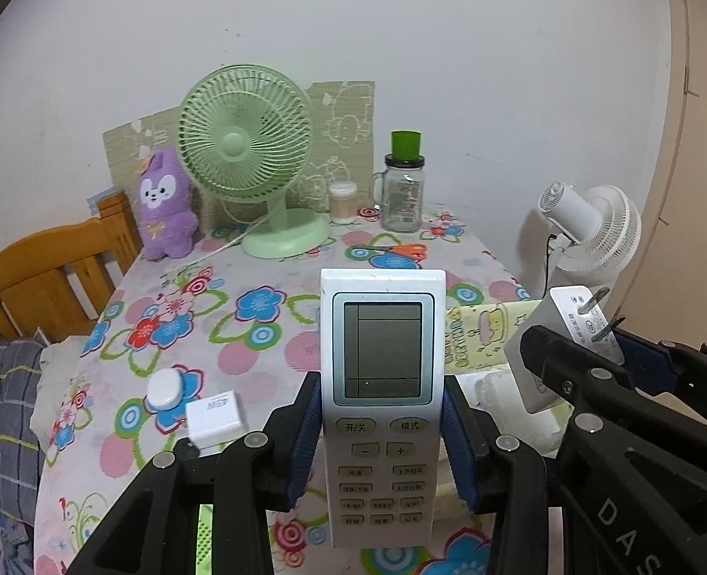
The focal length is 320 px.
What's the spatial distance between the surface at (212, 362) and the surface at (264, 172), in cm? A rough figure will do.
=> 26 cm
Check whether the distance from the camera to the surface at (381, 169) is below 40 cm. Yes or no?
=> No
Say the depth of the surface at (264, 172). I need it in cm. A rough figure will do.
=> 41 cm
